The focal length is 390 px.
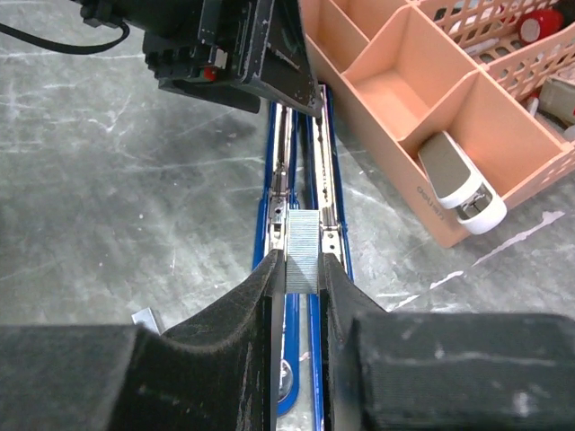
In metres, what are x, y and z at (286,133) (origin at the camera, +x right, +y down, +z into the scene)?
(-0.001, -0.065, 0.312)

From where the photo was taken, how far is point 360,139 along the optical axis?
340 millimetres

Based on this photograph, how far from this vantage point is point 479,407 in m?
0.029

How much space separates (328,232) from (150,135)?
18.2cm

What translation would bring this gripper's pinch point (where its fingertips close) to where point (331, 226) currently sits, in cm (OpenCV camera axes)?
(2.5, -1.0, 12.7)

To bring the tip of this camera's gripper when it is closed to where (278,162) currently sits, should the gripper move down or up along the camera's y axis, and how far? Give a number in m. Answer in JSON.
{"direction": "up", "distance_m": 0.059}

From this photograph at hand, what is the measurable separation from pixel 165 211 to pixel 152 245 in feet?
0.096

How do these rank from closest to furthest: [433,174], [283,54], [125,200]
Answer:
[283,54]
[433,174]
[125,200]

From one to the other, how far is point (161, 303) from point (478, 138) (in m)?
0.265

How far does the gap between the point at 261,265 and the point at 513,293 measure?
0.236m

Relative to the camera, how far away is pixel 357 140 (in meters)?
0.344

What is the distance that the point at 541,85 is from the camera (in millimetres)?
350

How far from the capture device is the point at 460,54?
10.69 inches

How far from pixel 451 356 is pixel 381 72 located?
0.351 m

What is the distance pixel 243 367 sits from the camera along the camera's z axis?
0.064m

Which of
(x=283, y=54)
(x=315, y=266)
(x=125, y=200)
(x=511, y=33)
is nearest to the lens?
(x=315, y=266)

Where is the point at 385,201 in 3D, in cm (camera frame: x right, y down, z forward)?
(8.1, -1.1, 31.5)

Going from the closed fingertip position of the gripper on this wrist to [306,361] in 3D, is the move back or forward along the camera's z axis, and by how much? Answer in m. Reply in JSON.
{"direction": "forward", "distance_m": 0.108}

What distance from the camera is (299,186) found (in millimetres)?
306

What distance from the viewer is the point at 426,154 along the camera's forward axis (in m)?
0.297

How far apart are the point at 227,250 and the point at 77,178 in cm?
13.8

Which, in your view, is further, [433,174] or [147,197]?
[147,197]

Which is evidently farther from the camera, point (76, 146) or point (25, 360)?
point (76, 146)

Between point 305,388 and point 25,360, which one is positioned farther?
point 305,388

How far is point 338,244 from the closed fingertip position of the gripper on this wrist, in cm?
12.5

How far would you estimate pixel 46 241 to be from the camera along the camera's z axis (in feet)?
0.981

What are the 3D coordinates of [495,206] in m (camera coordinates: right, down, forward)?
(0.127, -0.006, 0.228)
